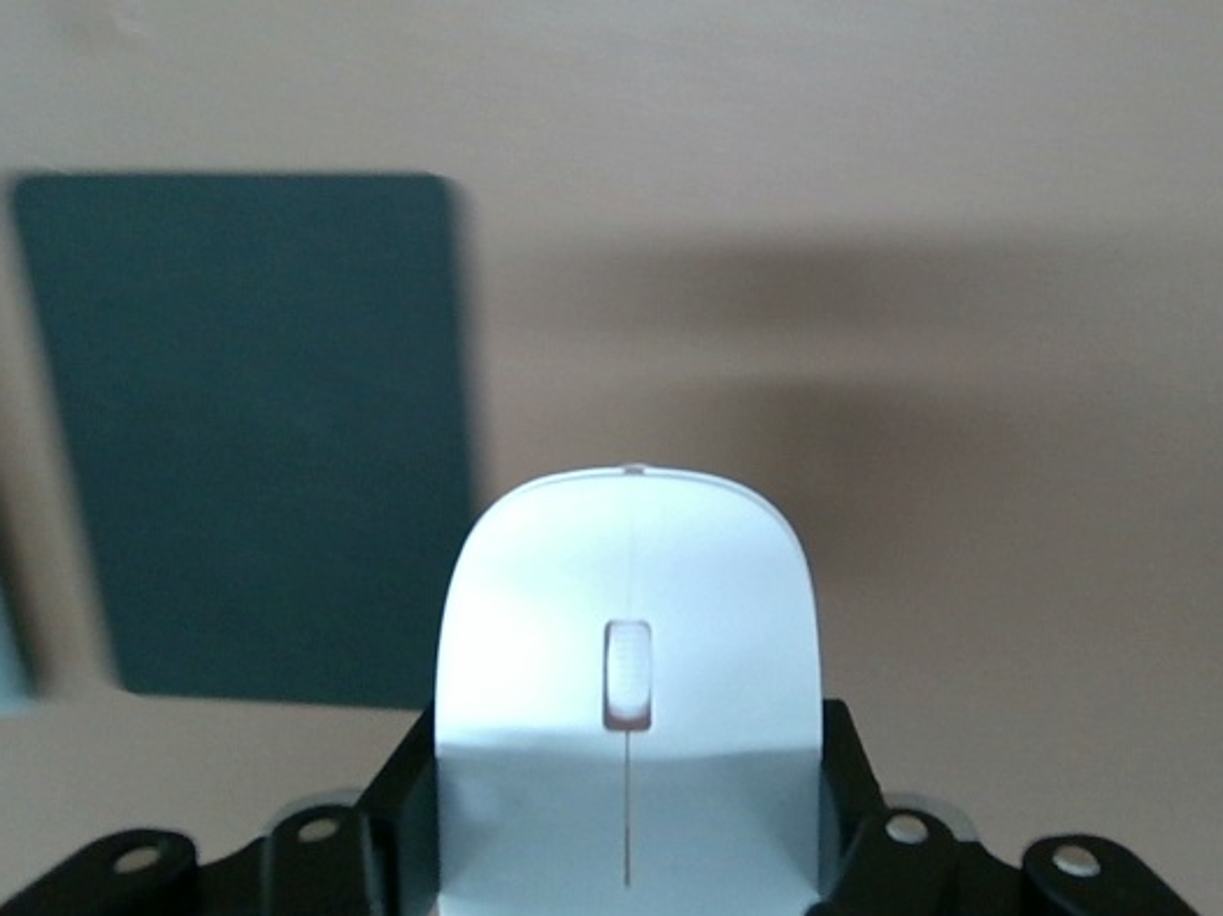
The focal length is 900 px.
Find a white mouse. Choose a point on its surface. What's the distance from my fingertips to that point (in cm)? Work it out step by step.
Where the fingertips would meet: pixel (636, 741), depth ≈ 16.4 cm
White mouse: pixel (626, 698), depth ≈ 13.7 cm
Forward = object depth - fingertip depth = 13.7 - 16.4 = -2.7 cm
Right of the fingertips ≈ 0.0 cm
Down from the fingertips ≈ -1.7 cm
Total distance = √(forward² + right² + down²) = √((-2.7)² + 0.0² + (-1.7)²) = 3.2 cm
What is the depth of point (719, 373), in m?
0.306
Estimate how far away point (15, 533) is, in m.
0.349
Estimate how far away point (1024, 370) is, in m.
0.297
